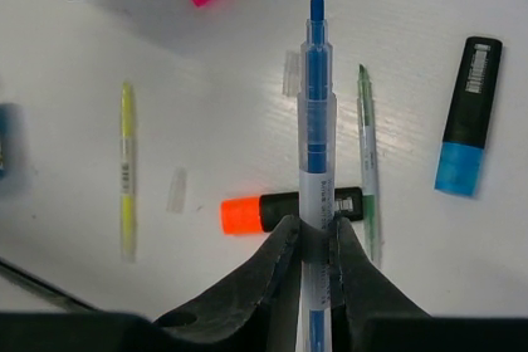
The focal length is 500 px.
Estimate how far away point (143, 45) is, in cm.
40.3
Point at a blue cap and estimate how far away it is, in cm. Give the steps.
Location: (459, 162)
Endpoints: (454, 194), (463, 145)
Size in the image = √((463 − 454)² + (194 − 145)²) = 50 px
Physical size ≈ 3.2 cm
Depth = focal length × physical size ÷ size in the image = 500 × 3.2 ÷ 50 = 32.0 cm
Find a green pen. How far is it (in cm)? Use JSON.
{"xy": [365, 86], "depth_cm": 35.2}
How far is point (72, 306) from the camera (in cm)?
40.7
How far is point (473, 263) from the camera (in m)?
0.327
